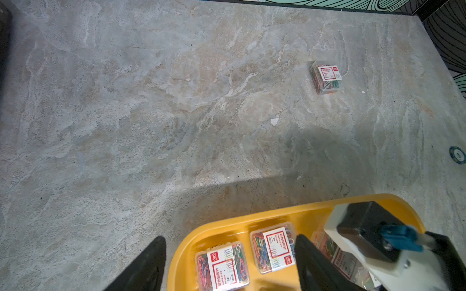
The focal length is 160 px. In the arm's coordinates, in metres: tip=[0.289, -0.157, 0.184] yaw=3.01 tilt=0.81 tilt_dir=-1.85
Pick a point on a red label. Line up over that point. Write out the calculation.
Red label: at (214, 256)
Spot straight below the gripper: (217, 224)
Gap right in the picture ≈ 0.000 m
Gap up in the picture ≈ -0.040 m
Picture right, in the arm's axes = (cos(yaw), sin(yaw)) = (cos(3.01), sin(3.01)) = (-0.991, 0.131)
Picture up, in the arm's axes = (-sin(yaw), cos(yaw)) = (-0.131, -0.991)
Move = gap right · picture right + gap up · picture up = 0.000 · (-0.991, 0.131) + (-0.040) · (-0.131, -0.991) = (0.005, 0.040) m
Target = tip + move = (0.289, -0.157) + (0.005, 0.040) = (0.294, -0.117) m
Distance to move = √(0.005² + 0.040²) = 0.040 m
Lined up before the move (within 0.02 m)? 0.040 ≥ 0.02, so no
